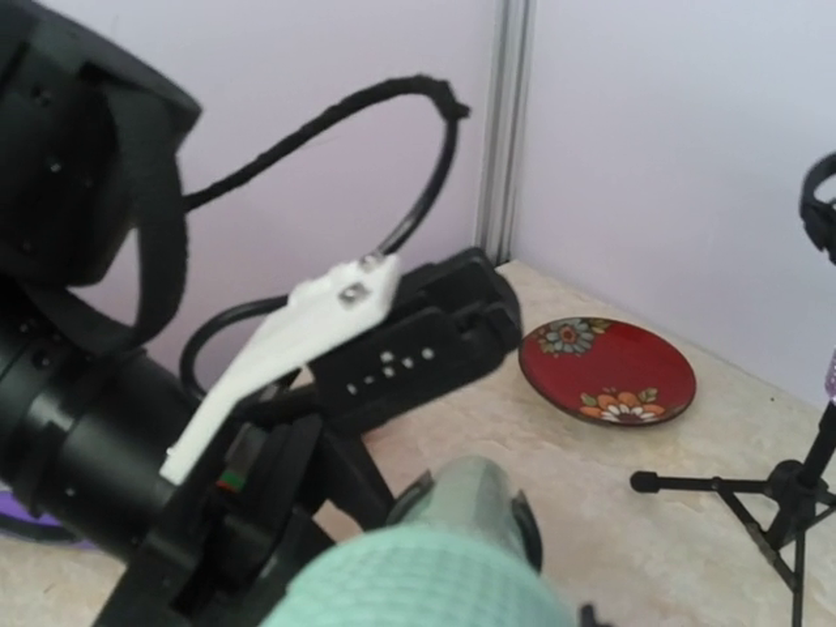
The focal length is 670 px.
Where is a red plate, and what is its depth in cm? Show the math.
Pixel: (605, 371)
Endpoints: (520, 364), (696, 379)
Size in pixels = √((696 - 520)² + (379 - 364)²) = 177 px
Actual size ≈ 15.9 cm
Depth = focal length × actual size / size in pixels = 670 × 15.9 / 177 = 60.2 cm
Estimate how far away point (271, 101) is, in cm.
52.9
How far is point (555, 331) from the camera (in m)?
0.630
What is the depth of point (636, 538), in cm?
43.6
